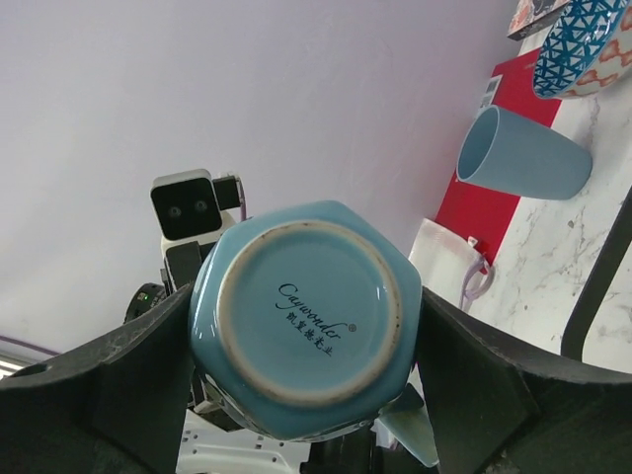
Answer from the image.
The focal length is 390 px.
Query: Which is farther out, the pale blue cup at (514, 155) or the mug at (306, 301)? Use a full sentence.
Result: Of the pale blue cup at (514, 155) and the mug at (306, 301), the more remote from the camera is the pale blue cup.
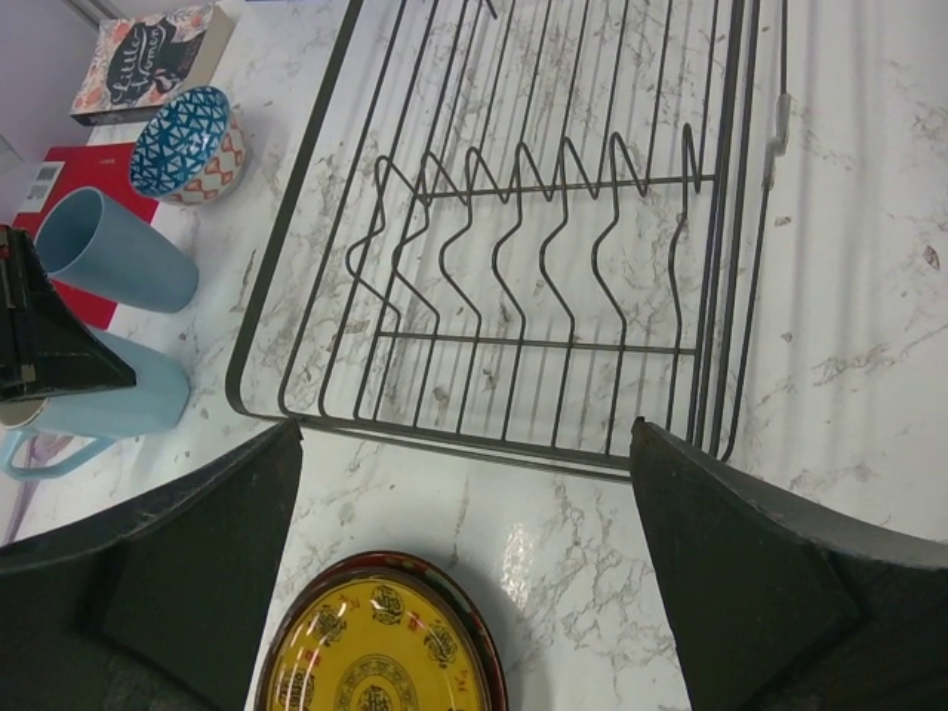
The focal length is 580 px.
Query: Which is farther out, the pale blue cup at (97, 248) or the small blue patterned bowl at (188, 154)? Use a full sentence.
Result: Of the pale blue cup at (97, 248) and the small blue patterned bowl at (188, 154), the more remote from the camera is the small blue patterned bowl.
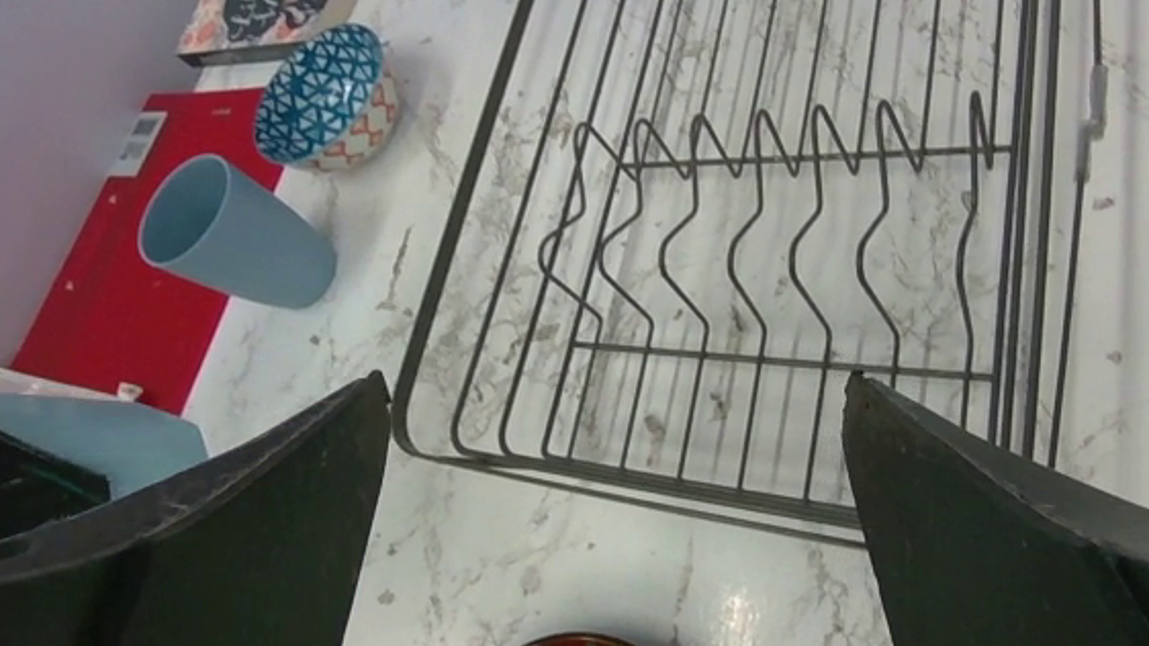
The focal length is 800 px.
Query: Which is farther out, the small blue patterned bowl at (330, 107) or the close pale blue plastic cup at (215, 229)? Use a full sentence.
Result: Of the small blue patterned bowl at (330, 107) and the close pale blue plastic cup at (215, 229), the more remote from the camera is the small blue patterned bowl.
